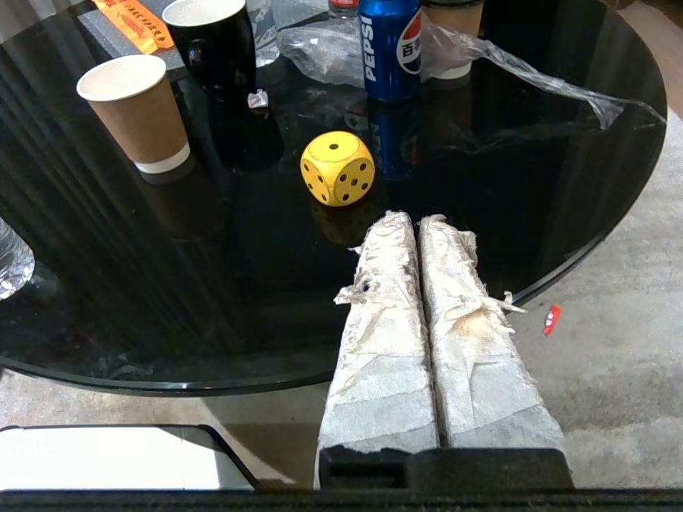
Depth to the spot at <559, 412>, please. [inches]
26.1 inches
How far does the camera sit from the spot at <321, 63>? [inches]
21.4 inches
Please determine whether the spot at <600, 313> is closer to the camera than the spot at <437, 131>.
no
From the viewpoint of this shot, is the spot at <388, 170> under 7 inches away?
no
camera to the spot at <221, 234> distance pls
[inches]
16.5 inches
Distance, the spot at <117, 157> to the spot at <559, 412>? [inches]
26.8 inches
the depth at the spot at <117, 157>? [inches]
20.2 inches
